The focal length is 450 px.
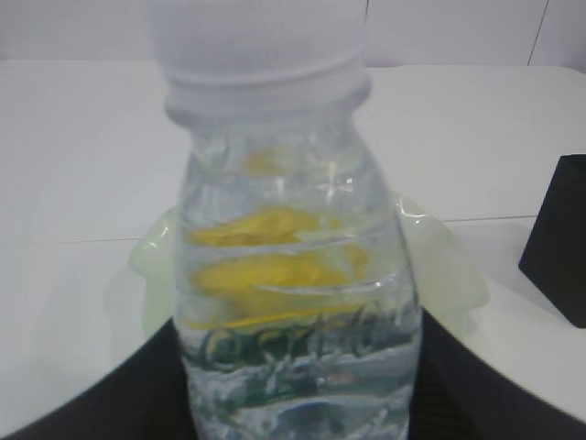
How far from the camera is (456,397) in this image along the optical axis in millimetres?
73

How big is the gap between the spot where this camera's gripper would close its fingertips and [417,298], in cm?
20.5

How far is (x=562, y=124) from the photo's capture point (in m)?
0.691

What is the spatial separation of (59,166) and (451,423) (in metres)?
0.516

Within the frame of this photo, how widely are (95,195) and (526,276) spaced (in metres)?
0.399

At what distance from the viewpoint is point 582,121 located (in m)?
0.708

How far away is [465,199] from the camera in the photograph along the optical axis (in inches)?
18.92

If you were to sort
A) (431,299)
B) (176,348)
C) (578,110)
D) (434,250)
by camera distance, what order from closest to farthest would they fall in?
1. (176,348)
2. (431,299)
3. (434,250)
4. (578,110)

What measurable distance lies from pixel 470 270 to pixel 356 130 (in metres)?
0.349

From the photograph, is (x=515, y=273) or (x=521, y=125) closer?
(x=515, y=273)

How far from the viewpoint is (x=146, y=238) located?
11.62 inches

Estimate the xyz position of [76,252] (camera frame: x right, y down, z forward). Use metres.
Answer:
(-0.176, 0.038, 0.369)

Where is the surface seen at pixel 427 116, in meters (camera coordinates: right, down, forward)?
(0.207, -0.137, 0.697)

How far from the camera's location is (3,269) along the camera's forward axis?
347 millimetres

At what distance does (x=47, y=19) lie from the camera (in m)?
0.822

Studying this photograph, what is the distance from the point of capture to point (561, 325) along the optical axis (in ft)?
1.058

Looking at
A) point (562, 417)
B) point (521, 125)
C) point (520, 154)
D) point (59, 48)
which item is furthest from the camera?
point (59, 48)

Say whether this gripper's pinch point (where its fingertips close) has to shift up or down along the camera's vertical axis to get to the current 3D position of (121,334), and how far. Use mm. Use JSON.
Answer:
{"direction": "down", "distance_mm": 52}

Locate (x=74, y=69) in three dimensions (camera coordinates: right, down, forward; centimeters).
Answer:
(-39.5, -24.6, 82.2)

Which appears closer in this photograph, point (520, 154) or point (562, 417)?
point (562, 417)

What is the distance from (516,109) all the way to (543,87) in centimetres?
17.4

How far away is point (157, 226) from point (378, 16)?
30.69 inches

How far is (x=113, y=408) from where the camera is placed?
6.8 centimetres

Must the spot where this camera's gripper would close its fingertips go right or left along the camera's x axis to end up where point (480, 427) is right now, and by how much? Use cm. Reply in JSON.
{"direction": "right", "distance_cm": 2.4}

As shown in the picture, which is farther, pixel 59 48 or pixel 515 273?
pixel 59 48

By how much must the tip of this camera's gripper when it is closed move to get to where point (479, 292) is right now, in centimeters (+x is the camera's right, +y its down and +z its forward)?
(10.8, 2.0, 14.7)

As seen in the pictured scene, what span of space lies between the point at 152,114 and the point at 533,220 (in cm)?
50.6
